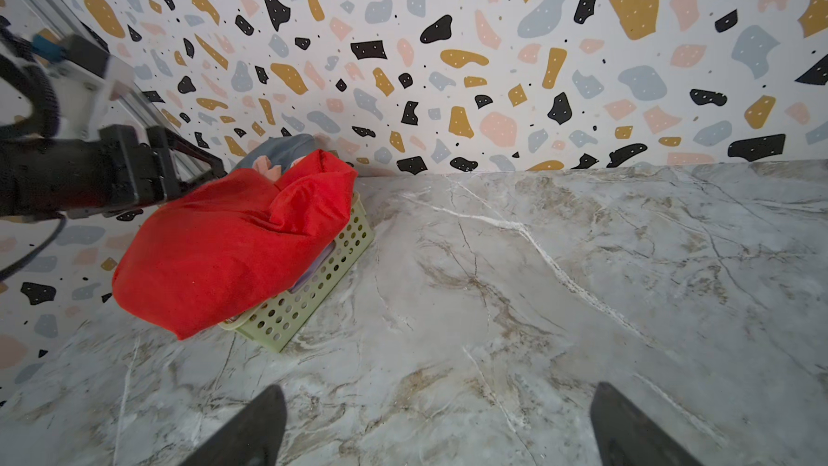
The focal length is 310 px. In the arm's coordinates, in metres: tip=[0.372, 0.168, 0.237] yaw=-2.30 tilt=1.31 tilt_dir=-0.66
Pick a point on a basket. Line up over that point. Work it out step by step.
Basket: at (313, 293)
Where the gripper would land: below the image
Gap right in the image: about -0.212 m
Gap up in the image: about 0.204 m
Image right, in the arm's axes = (cos(yaw), sin(yaw)) = (cos(-2.30), sin(-2.30)) = (-0.666, -0.746)
Image up, in the arm's axes = (-sin(yaw), cos(yaw)) = (0.746, -0.666)
Move = gap right * image right + gap up * image up = -0.212 * (-0.666, -0.746) + 0.204 * (0.746, -0.666) = (0.293, 0.022) m
Goal = tip + move = (0.372, 0.168) + (0.293, 0.022) = (0.665, 0.190) m
Length of the move = sqrt(0.293^2 + 0.022^2) = 0.294 m
Lined up already (within 0.02 m)? 0.294 >= 0.02, so no
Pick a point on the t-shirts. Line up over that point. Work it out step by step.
T-shirts: at (232, 244)
Where the gripper would land: below the image
Gap right in the image: about -0.218 m
Gap up in the image: about 0.172 m
Image right, in the arm's axes = (cos(yaw), sin(yaw)) = (cos(-2.30), sin(-2.30)) = (-0.666, -0.746)
Image up, in the arm's axes = (-sin(yaw), cos(yaw)) = (0.746, -0.666)
Move = gap right * image right + gap up * image up = -0.218 * (-0.666, -0.746) + 0.172 * (0.746, -0.666) = (0.273, 0.048) m
Goal = tip + move = (0.372, 0.168) + (0.273, 0.048) = (0.645, 0.216) m
Length of the move = sqrt(0.273^2 + 0.048^2) = 0.277 m
Lined up already (within 0.02 m)? 0.277 >= 0.02, so no
